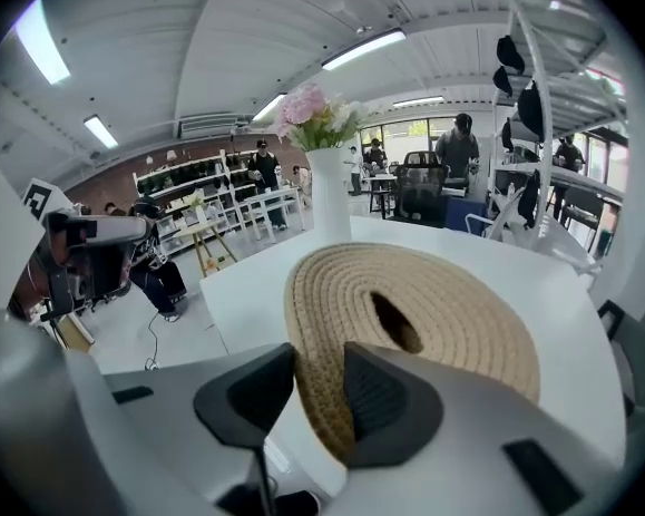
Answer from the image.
- pixel x=266, y=334 camera range: 217 mm
- pixel x=315, y=303 camera range: 124 mm
- pixel x=281, y=331 camera range: 221 mm
- pixel x=260, y=187 camera range: 2809 mm
- pixel x=250, y=156 camera range: 3786 mm
- pixel x=383, y=198 camera range: 1504 mm
- sensor-to-pixel x=324, y=107 distance: 224 mm
- estimated 3D distance, pixel x=324, y=107 to pixel x=281, y=331: 357 mm
